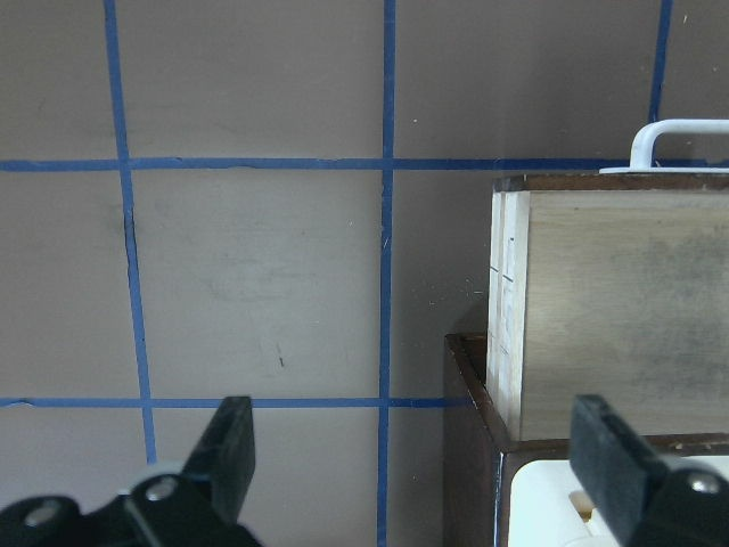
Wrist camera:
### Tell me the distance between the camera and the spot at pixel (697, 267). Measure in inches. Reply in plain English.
Along the camera's viewing axis, the spot at pixel (697, 267) is 15.0 inches out.

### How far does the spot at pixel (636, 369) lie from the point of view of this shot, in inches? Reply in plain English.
Relative to the camera, the spot at pixel (636, 369) sits at a depth of 15.4 inches.

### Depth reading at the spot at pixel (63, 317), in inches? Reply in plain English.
The spot at pixel (63, 317) appears at a camera distance of 20.0 inches.

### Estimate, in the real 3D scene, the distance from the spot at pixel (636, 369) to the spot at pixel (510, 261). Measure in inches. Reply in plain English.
Straight-line distance, the spot at pixel (636, 369) to the spot at pixel (510, 261): 5.6 inches.

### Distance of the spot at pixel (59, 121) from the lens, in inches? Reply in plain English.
The camera is separated from the spot at pixel (59, 121) by 18.5 inches.

